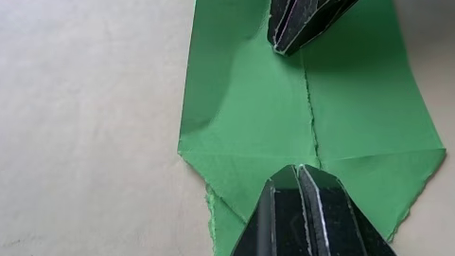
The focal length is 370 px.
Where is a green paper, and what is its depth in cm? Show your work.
Location: (337, 107)
Edge pixels: (180, 133), (411, 72)
Apparent size = √((411 − 180)² + (133 − 72)²) = 239 px
Real size ≈ 7.7 cm
Depth = focal length × real size ÷ apparent size = 370 × 7.7 ÷ 239 = 11.9 cm
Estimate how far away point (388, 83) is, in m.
0.121
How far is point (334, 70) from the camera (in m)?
0.122
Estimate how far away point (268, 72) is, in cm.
12.0
